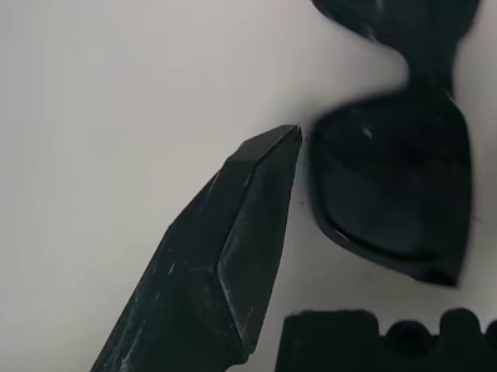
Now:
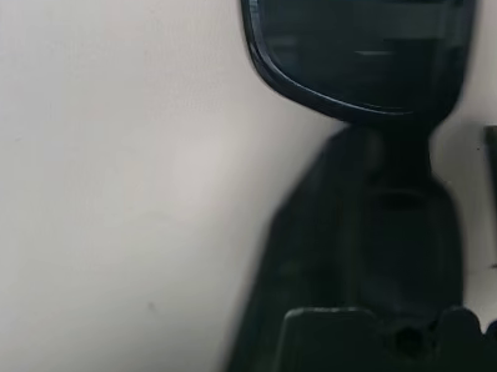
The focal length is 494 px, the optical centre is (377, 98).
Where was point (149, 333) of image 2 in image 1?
hidden
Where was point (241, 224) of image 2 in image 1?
hidden
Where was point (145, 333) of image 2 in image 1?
hidden
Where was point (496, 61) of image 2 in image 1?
out of view
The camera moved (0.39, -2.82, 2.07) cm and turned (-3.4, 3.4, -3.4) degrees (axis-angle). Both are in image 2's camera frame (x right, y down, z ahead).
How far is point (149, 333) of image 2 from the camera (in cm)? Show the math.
Match in image 1: hidden, so can't triangulate
Estimated depth: about 14.8 cm
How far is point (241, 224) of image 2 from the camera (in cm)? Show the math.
Match in image 1: hidden, so can't triangulate
Estimated depth: about 13.9 cm
